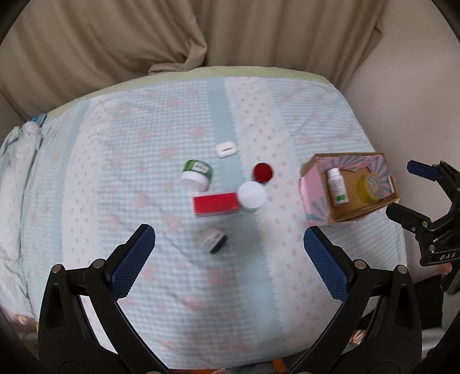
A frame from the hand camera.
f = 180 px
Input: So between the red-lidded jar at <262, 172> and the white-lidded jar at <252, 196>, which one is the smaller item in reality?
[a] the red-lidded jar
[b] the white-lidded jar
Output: a
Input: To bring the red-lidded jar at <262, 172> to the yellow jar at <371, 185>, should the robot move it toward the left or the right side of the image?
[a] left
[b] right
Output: b
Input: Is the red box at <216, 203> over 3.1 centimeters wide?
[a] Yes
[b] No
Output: a
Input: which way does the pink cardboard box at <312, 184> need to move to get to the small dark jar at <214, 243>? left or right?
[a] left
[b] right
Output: a
